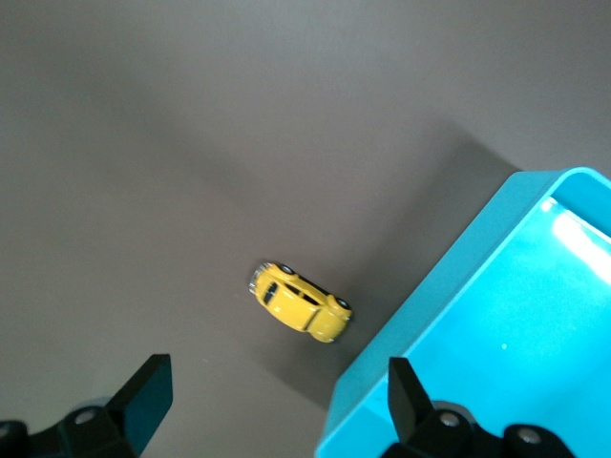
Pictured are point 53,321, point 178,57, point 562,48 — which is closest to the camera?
point 562,48

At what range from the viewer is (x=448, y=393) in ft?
1.322

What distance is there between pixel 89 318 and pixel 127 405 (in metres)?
0.401

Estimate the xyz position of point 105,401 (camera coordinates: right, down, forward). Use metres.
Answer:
(-0.264, 0.223, 0.477)

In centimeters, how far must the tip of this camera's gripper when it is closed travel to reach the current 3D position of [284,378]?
29.2

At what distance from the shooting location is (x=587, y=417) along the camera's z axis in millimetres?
363

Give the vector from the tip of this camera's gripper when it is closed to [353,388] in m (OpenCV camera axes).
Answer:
(0.053, 0.087, 0.177)

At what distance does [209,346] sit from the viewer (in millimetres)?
436

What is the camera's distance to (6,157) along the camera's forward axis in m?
0.412

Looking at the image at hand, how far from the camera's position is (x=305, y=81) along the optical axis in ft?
1.147

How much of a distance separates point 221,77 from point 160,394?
0.306 meters

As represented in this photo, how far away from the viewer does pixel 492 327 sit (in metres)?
0.380

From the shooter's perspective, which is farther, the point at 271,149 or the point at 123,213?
the point at 123,213

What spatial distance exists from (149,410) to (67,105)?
38.1 cm

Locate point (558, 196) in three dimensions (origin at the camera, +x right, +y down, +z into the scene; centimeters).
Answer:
(23.0, -3.2, 33.6)

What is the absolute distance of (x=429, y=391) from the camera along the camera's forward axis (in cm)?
40.6

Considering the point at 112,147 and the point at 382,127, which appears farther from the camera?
the point at 112,147

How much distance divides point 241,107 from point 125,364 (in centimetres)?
34.5

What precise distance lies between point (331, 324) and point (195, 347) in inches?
6.89

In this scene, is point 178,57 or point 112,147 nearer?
point 178,57

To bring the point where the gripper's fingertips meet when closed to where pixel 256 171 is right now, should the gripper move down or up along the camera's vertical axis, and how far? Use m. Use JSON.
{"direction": "up", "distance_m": 0.120}

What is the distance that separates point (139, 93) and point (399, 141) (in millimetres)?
265

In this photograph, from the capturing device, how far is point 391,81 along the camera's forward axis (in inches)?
13.36

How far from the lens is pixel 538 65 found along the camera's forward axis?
0.320 meters

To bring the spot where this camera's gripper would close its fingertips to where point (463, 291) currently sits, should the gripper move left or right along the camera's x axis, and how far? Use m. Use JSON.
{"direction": "right", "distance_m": 0.123}

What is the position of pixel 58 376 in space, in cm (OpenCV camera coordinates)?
(-32.6, 19.1, 47.9)

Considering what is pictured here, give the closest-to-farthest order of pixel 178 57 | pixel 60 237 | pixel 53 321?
pixel 178 57 < pixel 60 237 < pixel 53 321
